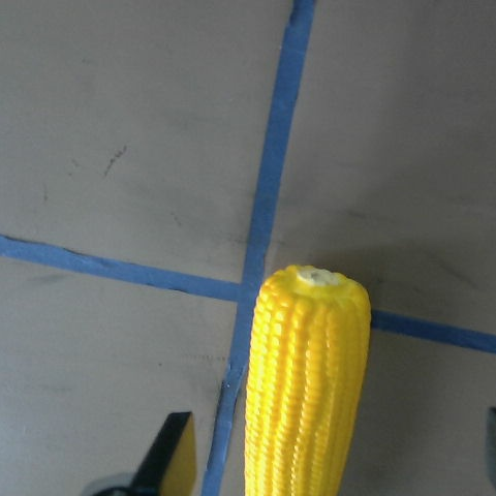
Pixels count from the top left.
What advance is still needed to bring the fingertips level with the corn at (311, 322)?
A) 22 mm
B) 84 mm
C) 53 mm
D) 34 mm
D
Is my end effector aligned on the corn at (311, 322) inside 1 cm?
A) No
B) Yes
A
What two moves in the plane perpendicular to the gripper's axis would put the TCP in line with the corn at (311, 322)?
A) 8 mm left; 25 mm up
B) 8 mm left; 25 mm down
A
